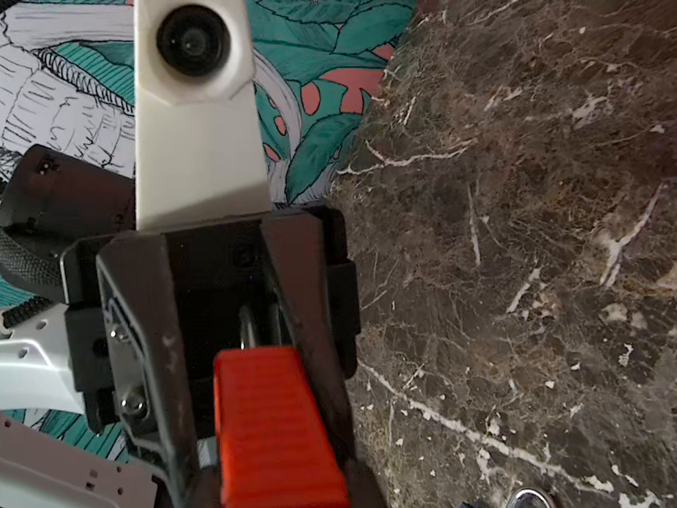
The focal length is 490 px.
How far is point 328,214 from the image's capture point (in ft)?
0.61

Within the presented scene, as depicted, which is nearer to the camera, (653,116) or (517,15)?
(653,116)

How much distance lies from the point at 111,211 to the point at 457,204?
35.5 centimetres

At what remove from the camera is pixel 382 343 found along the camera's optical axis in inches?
20.31

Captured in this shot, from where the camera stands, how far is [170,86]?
5.74 inches

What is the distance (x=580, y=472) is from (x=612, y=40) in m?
0.30

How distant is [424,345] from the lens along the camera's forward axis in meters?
0.46

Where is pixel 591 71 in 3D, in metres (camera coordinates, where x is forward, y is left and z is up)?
(0.421, -0.203, 0.142)

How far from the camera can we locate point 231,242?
161 millimetres

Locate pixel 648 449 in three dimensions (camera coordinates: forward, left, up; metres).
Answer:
(0.295, -0.162, -0.095)

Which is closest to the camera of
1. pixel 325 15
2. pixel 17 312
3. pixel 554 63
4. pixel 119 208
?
pixel 119 208

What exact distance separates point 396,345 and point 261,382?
15.78 inches

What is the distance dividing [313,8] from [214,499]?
76.9cm

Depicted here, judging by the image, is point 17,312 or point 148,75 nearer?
point 148,75

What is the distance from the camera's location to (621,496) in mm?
298

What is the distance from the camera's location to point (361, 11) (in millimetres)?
770

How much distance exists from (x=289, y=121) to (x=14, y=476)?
56.0cm

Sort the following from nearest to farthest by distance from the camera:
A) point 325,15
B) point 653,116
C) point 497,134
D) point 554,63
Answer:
1. point 653,116
2. point 554,63
3. point 497,134
4. point 325,15

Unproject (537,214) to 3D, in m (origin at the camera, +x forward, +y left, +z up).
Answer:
(0.413, -0.154, 0.031)

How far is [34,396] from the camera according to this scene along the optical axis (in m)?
0.29

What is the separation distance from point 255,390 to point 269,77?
70.2 cm

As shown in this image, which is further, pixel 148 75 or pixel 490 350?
pixel 490 350

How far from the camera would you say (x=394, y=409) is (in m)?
0.47
